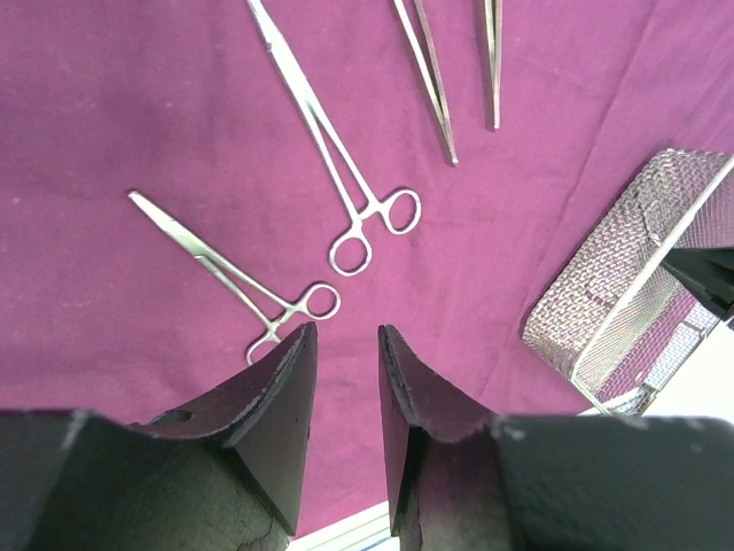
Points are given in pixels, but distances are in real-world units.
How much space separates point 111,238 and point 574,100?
314mm

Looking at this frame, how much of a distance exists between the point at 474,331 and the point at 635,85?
0.783ft

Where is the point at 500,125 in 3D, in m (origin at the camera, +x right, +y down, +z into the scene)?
(0.090, -0.102, 0.297)

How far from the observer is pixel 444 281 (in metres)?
0.343

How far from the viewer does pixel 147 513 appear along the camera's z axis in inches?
1.67

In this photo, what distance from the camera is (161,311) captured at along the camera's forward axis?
0.226 m

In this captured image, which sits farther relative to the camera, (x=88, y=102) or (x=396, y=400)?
(x=88, y=102)

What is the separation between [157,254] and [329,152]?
3.92 inches

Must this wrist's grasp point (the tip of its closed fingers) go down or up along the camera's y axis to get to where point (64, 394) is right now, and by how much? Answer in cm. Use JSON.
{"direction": "down", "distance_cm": 3.8}

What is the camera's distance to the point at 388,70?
0.232m

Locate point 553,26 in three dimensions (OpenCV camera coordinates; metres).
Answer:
(0.119, -0.160, 0.282)

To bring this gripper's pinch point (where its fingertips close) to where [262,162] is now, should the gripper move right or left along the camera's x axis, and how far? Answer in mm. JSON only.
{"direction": "left", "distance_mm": 45}

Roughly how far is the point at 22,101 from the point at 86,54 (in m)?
0.028

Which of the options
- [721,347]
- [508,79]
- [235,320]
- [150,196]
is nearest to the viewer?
[150,196]

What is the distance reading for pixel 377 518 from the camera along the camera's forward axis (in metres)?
0.475

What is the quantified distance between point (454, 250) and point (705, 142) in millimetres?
359

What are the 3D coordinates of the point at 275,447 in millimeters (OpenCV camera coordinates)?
(-17, 31, 84)

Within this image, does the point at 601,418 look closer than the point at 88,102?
Yes

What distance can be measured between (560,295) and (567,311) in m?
0.018

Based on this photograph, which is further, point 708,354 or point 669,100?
point 708,354

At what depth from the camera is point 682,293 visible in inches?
25.49

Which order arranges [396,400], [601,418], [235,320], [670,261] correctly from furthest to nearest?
[670,261] > [235,320] > [396,400] > [601,418]

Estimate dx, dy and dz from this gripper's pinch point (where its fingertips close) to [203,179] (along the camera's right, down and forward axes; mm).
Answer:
(-69, -64, 58)

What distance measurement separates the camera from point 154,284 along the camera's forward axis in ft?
0.713

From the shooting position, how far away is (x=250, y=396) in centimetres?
8.5

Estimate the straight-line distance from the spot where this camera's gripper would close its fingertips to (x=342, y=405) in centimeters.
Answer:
21.3

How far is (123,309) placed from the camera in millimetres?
214
